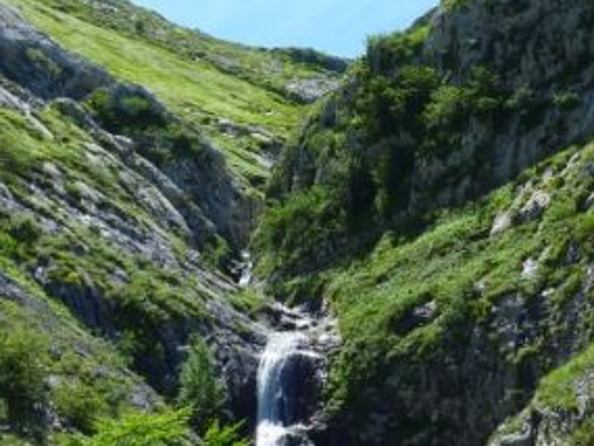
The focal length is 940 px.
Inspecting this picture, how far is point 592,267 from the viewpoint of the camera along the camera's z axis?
49.7m

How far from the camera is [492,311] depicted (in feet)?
177

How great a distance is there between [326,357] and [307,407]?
3.72 meters

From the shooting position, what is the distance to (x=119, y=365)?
57660 mm

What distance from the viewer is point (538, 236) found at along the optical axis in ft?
184

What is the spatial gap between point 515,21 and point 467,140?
1120 cm

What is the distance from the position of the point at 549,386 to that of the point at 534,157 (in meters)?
27.4

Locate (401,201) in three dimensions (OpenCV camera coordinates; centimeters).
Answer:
(855, -179, 7632)

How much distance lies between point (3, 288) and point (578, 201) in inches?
1359

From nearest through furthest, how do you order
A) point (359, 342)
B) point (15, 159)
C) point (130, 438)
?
point (130, 438) → point (359, 342) → point (15, 159)

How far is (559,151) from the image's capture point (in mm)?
64922

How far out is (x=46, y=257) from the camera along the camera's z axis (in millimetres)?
65475

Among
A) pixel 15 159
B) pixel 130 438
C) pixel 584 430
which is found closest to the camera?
pixel 130 438

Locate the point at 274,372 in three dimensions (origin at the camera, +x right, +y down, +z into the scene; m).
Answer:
(-1.54, 10.37, 65.78)

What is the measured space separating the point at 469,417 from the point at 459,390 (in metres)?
1.76

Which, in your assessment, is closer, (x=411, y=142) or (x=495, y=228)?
(x=495, y=228)

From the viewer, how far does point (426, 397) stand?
5540cm

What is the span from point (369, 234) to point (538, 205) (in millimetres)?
20014

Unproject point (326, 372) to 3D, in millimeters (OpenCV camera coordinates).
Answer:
(2003, 9969, 63052)

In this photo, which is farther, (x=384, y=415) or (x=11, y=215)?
(x=11, y=215)

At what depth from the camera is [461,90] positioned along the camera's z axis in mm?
75057

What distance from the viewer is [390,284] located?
66.9m

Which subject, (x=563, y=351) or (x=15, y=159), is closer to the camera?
(x=563, y=351)
